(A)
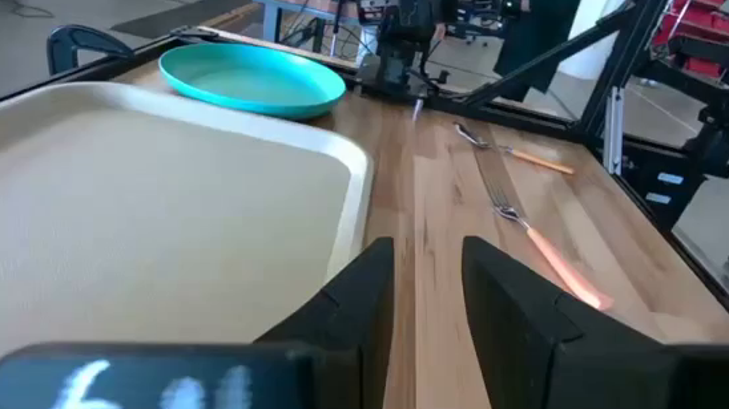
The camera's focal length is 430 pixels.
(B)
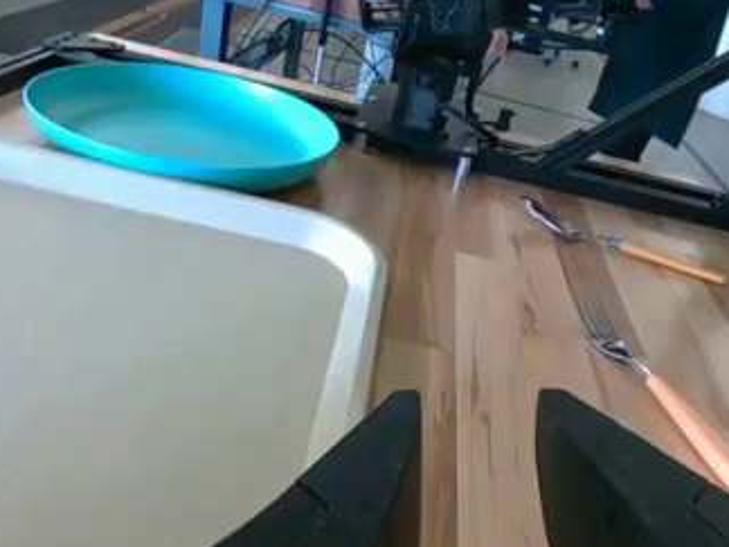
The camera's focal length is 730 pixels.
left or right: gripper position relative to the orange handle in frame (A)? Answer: left
